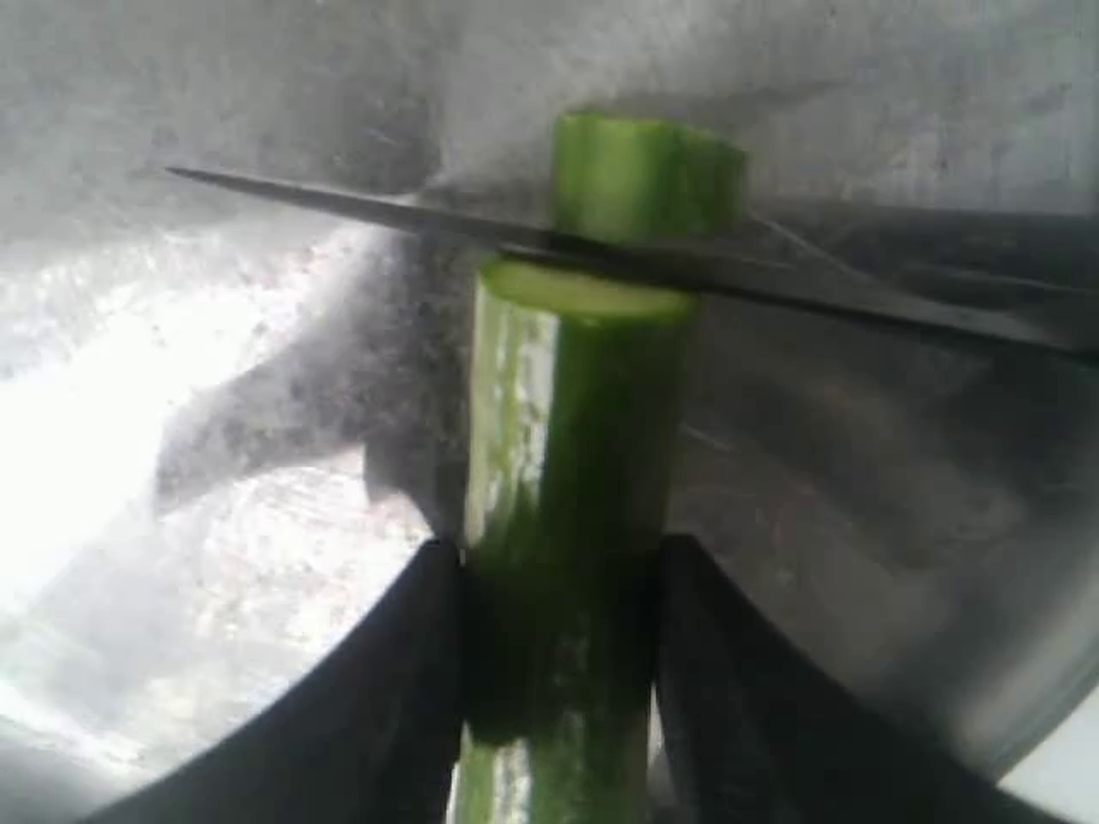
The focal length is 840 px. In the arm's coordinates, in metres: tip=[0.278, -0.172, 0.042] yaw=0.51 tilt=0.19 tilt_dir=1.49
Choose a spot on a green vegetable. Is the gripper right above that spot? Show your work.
Green vegetable: at (576, 464)
Spot straight below the gripper: (559, 599)
Gap right in the image ≈ -0.001 m
Gap up in the image ≈ 0.026 m
Image right, in the arm's axes = (cos(yaw), sin(yaw)) = (cos(0.51), sin(0.51)) = (0.873, 0.488)
Image up, in the arm's axes = (-sin(yaw), cos(yaw)) = (-0.488, 0.873)
Move = gap right × image right + gap up × image up = -0.001 × (0.873, 0.488) + 0.026 × (-0.488, 0.873) = (-0.014, 0.022) m
Goal = tip + move = (0.278, -0.172) + (-0.014, 0.022) = (0.264, -0.150) m
Distance to move = √((-0.014)² + 0.022²) = 0.026 m
Lined up (within 0.02 m)? 0.026 ≥ 0.02, so no
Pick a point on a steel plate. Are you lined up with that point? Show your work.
Steel plate: at (208, 430)
Spot straight below the gripper: (559, 599)
Gap right in the image ≈ -0.051 m
Gap up in the image ≈ 0.021 m
Image right, in the arm's axes = (cos(yaw), sin(yaw)) = (cos(0.51), sin(0.51)) = (0.873, 0.488)
Image up, in the arm's axes = (-sin(yaw), cos(yaw)) = (-0.488, 0.873)
Move = gap right × image right + gap up × image up = -0.051 × (0.873, 0.488) + 0.021 × (-0.488, 0.873) = (-0.055, -0.007) m
Goal = tip + move = (0.278, -0.172) + (-0.055, -0.007) = (0.223, -0.179) m
Distance to move = √((-0.055)² + (-0.007)²) = 0.055 m
Lined up (within 0.02 m)? 0.055 ≥ 0.02, so no
